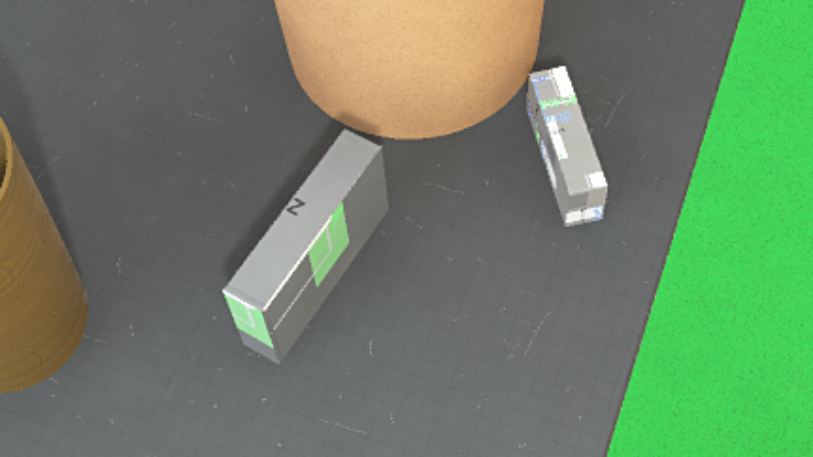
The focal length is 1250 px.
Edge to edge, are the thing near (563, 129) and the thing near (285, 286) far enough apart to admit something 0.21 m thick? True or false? false
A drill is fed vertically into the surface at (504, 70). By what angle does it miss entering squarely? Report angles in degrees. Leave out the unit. 88
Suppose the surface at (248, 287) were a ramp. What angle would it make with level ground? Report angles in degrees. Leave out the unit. 1
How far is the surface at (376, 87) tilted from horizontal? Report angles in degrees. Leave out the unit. 88
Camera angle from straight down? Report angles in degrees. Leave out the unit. 29
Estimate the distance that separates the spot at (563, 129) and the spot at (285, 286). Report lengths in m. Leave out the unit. 0.20
